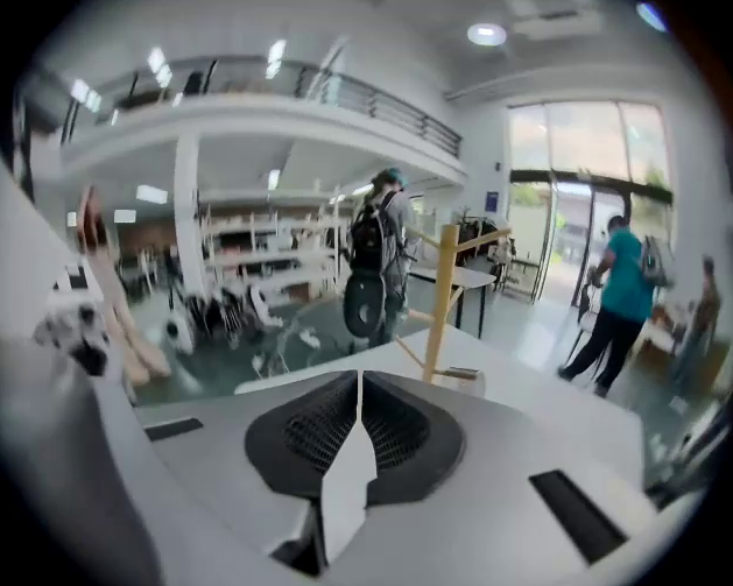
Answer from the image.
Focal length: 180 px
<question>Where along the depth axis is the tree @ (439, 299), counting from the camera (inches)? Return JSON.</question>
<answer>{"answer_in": 8.9}</answer>
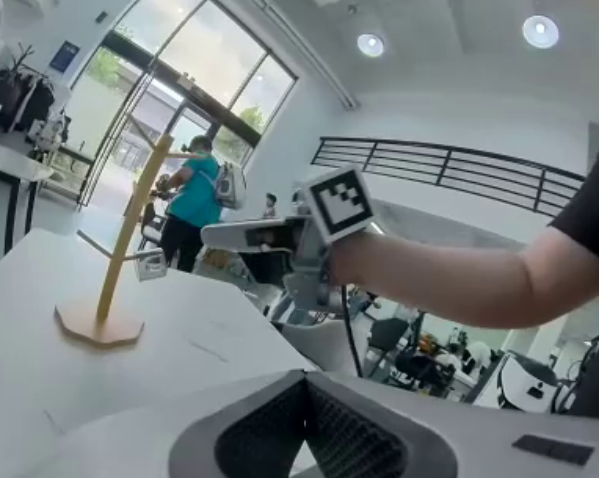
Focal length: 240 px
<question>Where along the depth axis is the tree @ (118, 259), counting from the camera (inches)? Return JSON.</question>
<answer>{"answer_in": 13.5}</answer>
